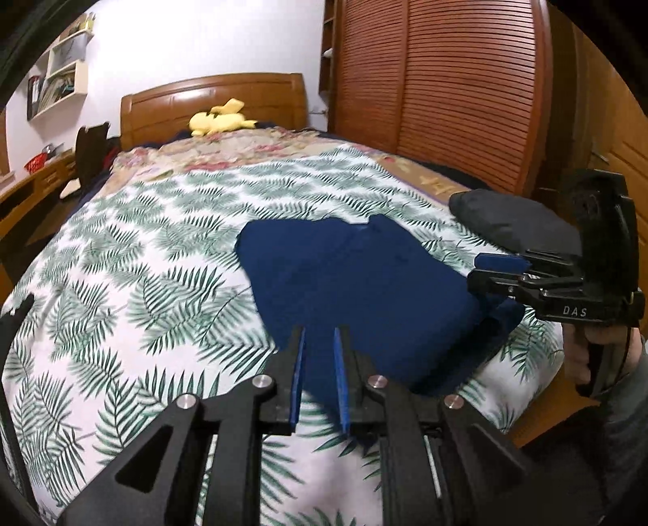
Question: What's the z-distance of pixel (163,107) from the camera?
Options: 0.64 meters | 1.22 meters
Answer: 1.22 meters

Question: Need depth of pixel (497,374) from the camera.
Options: 0.44 meters | 0.21 meters | 0.14 meters | 0.30 meters
Answer: 0.21 meters

Question: If I'm looking through this camera, how far away is pixel (142,289)?
Options: 0.44 meters | 0.31 meters
Answer: 0.31 meters

Question: distance from camera to pixel (495,404)?
Options: 0.40 meters | 0.86 meters | 0.18 meters
Answer: 0.18 meters

Question: In three-dimensional space, how far apart are pixel (142,289) and pixel (326,388)?
Options: 0.64 meters | 0.44 meters | 0.31 meters
Answer: 0.31 meters

Question: So which is further, pixel (150,400) or pixel (367,397)?
Options: pixel (150,400) | pixel (367,397)
Answer: pixel (150,400)

Question: Please determine how far apart pixel (163,107) and pixel (367,397) are.
Options: 3.50 meters | 2.01 meters
Answer: 2.01 meters

Question: How far is pixel (497,374) away from pixel (495,404)? No need to be exact.
Answer: 0.04 meters

